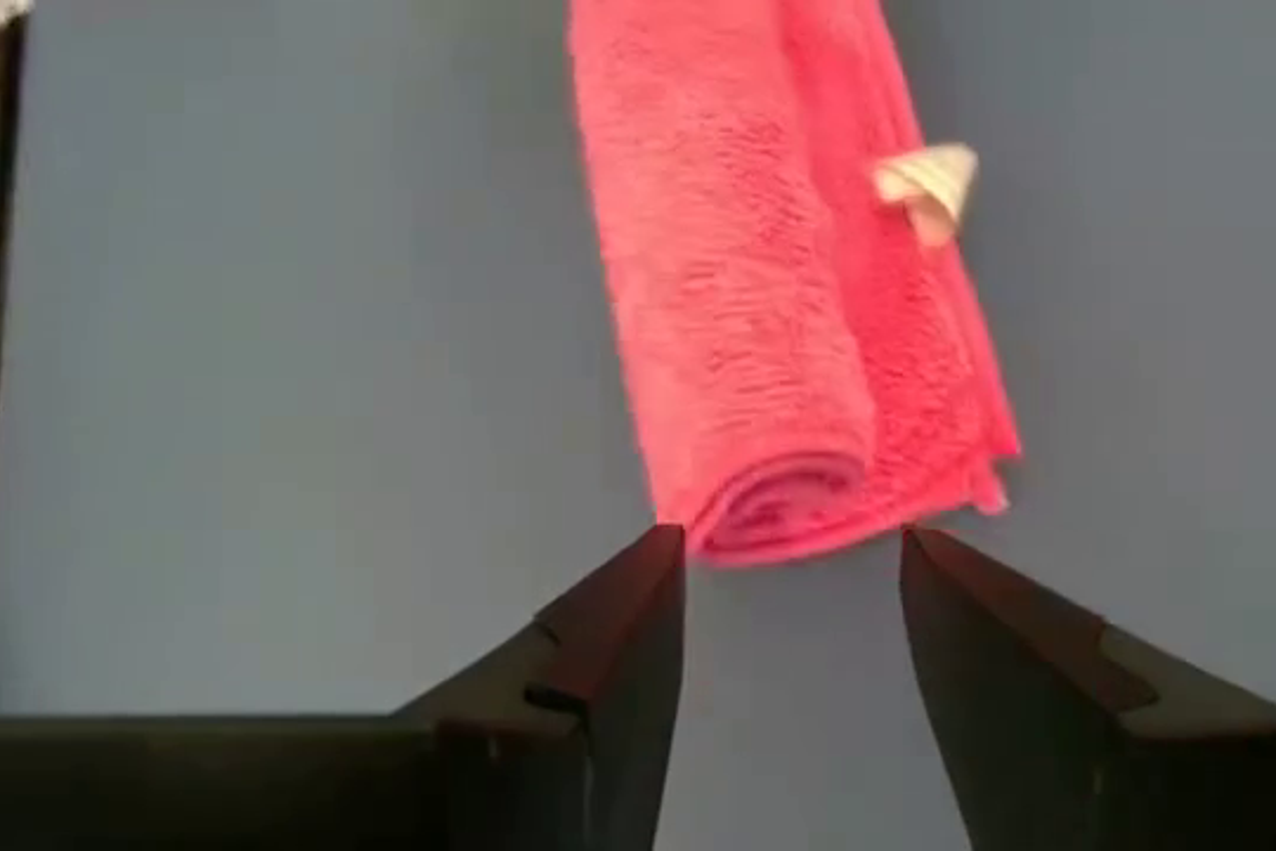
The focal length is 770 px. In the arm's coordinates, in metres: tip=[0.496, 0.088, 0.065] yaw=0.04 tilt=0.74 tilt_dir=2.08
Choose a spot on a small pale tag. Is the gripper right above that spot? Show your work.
Small pale tag: pixel (927, 183)
Going straight down, the gripper lands at: (868, 589)
Offset right in the image ~ 0.021 m
Offset up in the image ~ 0.080 m
Image right, in the arm's axes = (cos(yaw), sin(yaw)) = (cos(0.04), sin(0.04)) = (0.999, 0.040)
Image up, in the arm's axes = (-sin(yaw), cos(yaw)) = (-0.040, 0.999)
Move = offset right * image right + offset up * image up = 0.021 * (0.999, 0.040) + 0.080 * (-0.040, 0.999) = (0.018, 0.081) m
Goal = tip + move = (0.496, 0.088) + (0.018, 0.081) = (0.514, 0.169) m
Distance to move = sqrt(0.018**2 + 0.081**2) = 0.083 m
Lined up (within 0.02 m)? 0.083 >= 0.02, so no
